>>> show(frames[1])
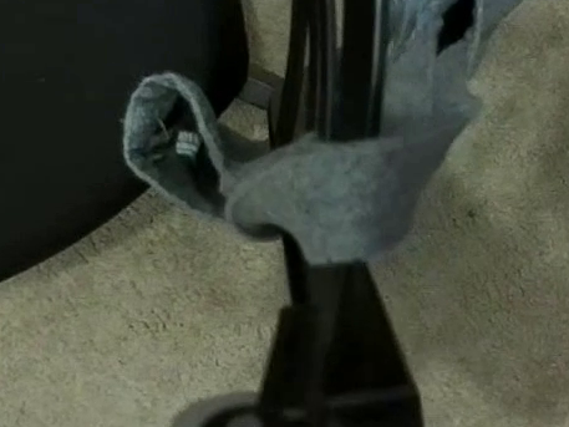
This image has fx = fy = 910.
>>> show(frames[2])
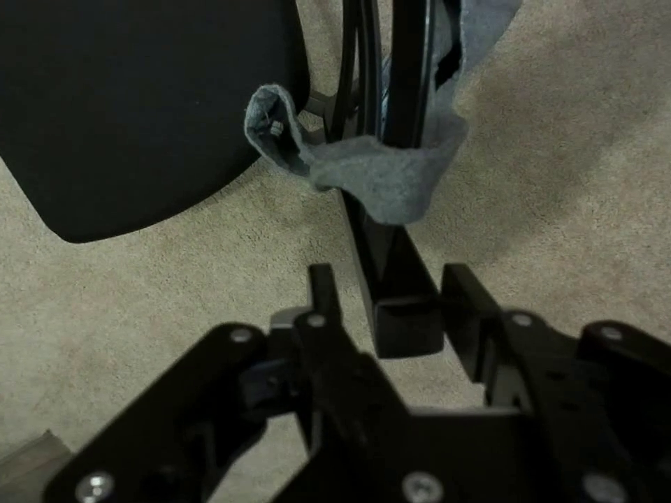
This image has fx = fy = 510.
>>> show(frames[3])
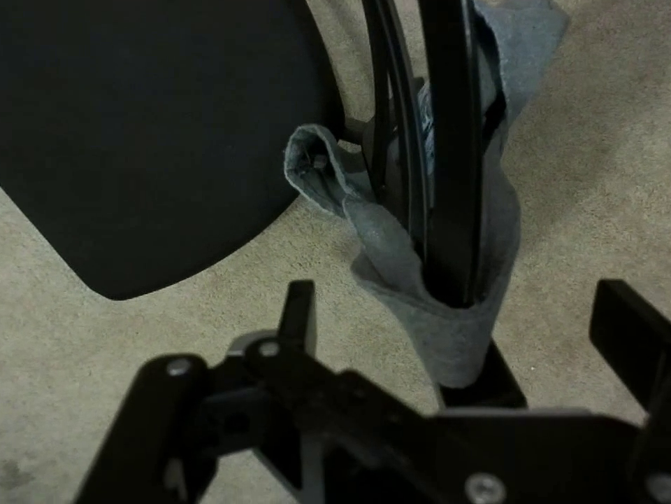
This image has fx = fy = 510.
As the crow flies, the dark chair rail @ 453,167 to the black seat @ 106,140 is 535 mm.
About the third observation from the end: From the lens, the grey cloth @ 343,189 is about 194 mm away.
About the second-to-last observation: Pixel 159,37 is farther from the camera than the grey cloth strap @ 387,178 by 378 mm.
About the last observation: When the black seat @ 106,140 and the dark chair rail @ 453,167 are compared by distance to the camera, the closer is the dark chair rail.
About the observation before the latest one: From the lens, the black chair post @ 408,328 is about 184 mm away.
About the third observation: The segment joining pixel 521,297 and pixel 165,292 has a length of 861 mm.
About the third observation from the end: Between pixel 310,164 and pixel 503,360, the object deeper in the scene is pixel 503,360.
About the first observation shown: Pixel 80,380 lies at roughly 1261 mm from the camera.
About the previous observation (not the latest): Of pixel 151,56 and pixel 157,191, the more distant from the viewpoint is pixel 157,191.
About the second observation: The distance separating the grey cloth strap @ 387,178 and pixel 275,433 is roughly 1419 mm.
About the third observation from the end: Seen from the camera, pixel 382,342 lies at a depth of 209 mm.
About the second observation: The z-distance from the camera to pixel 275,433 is 1470 mm.
